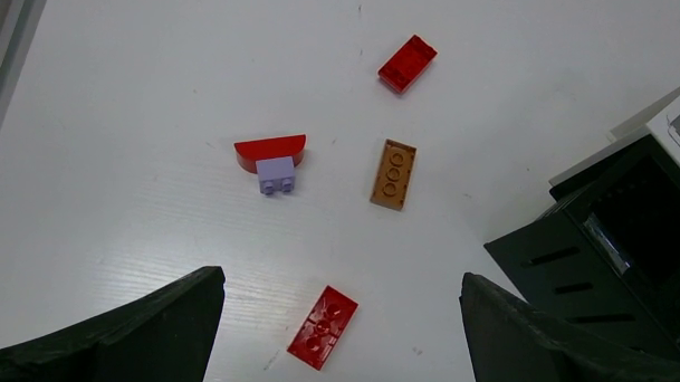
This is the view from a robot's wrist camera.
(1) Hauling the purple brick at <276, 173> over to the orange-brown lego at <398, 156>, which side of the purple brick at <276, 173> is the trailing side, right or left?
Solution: left
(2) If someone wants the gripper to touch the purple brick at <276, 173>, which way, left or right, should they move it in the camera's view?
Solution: left
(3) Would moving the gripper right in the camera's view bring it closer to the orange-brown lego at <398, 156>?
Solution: yes
